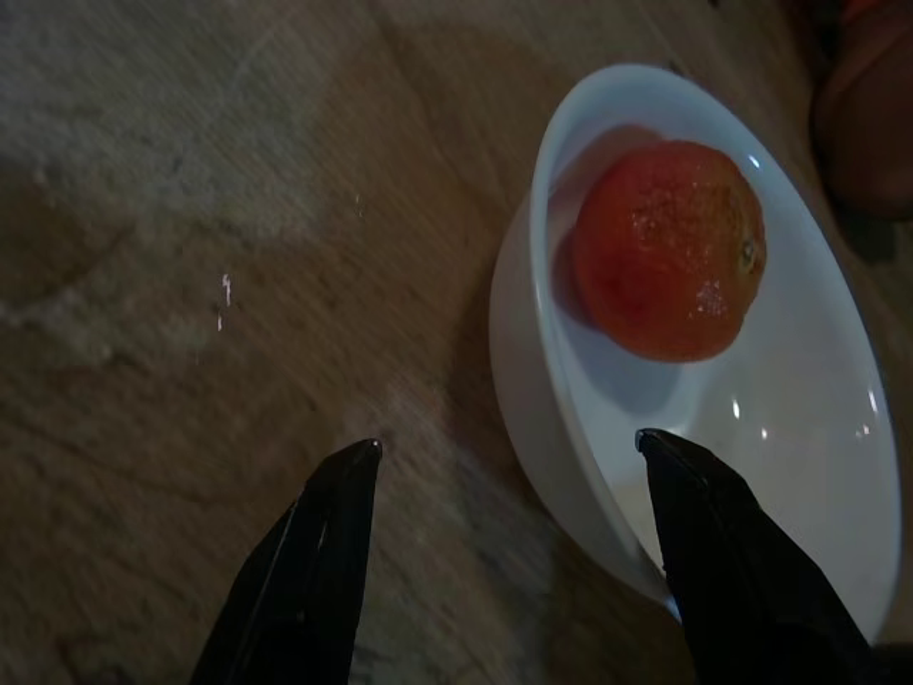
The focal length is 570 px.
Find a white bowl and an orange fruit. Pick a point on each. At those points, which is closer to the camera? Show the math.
White bowl: at (571, 485), depth ≈ 11.1 cm
Orange fruit: at (669, 246), depth ≈ 14.5 cm
Comparison: 11.1 < 14.5
Answer: white bowl
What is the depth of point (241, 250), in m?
0.119
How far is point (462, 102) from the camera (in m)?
0.172
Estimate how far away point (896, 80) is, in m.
0.324
